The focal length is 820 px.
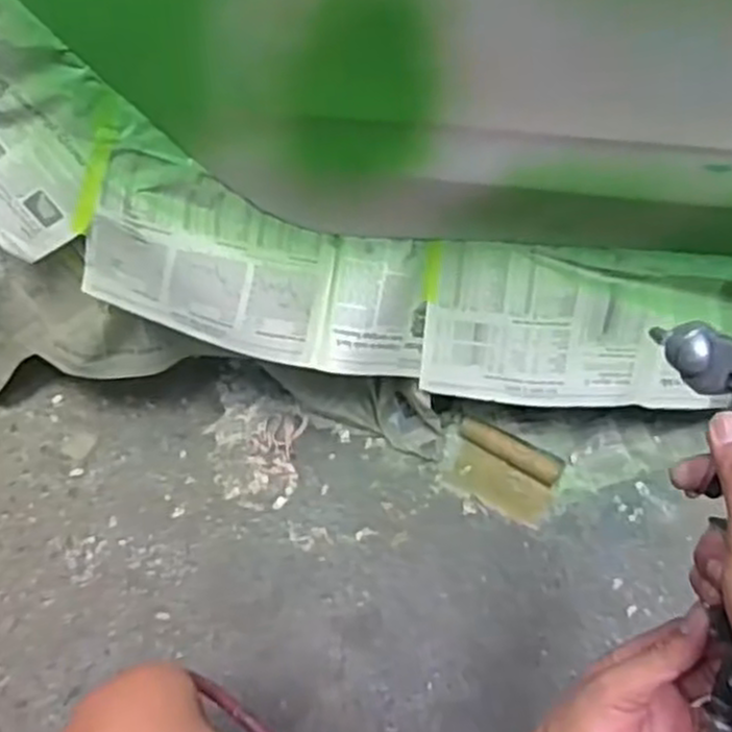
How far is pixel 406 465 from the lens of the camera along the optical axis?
1.069 metres

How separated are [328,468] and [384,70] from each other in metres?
0.521

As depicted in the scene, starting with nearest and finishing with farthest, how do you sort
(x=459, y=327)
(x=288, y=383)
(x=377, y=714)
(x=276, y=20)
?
(x=276, y=20), (x=377, y=714), (x=459, y=327), (x=288, y=383)

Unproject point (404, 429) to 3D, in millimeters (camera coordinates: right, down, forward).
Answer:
(50, 83, 1081)

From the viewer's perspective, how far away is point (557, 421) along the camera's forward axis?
1.109 m

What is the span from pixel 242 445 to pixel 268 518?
0.114 metres

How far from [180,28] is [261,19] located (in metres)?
0.071

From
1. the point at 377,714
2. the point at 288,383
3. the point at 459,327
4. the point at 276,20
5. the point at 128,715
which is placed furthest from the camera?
the point at 288,383

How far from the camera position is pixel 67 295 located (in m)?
0.947

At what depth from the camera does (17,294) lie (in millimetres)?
977

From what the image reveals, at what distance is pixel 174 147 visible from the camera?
31.71 inches

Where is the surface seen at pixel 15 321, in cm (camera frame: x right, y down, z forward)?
(-43.4, -5.5, 100.9)

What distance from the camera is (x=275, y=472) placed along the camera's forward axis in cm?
105.7

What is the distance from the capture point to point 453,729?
88.5cm

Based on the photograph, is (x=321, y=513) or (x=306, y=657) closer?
(x=306, y=657)

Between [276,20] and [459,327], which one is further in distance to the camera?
[459,327]

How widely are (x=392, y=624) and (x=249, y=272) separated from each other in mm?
431

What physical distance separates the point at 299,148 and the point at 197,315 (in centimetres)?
21.5

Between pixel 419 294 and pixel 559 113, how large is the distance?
280 mm

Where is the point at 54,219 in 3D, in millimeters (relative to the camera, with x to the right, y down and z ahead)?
(-323, -152, 844)

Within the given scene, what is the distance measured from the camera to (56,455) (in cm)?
107.9

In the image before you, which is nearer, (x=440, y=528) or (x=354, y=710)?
(x=354, y=710)

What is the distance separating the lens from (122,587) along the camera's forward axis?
3.182 feet
